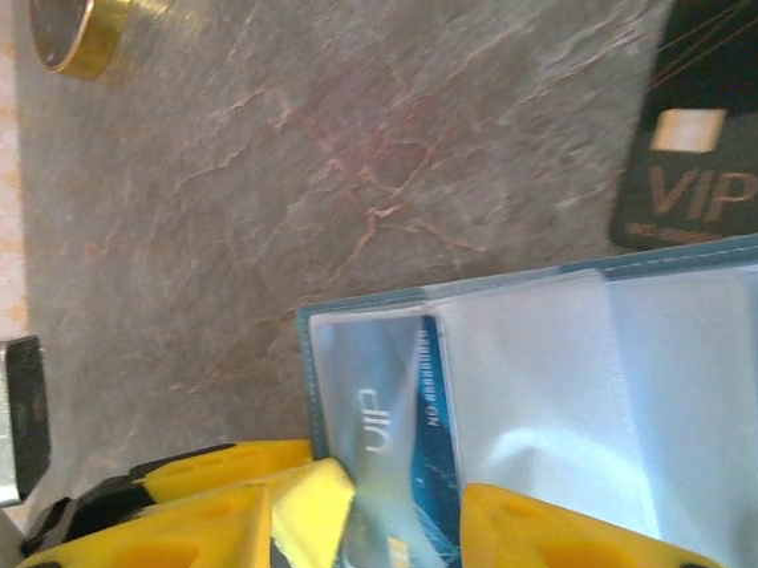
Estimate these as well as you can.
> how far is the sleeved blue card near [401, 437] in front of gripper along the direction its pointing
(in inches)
~2.2 in.
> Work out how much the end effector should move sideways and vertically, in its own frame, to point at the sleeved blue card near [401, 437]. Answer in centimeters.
1.0 cm to the right and 2.8 cm down.
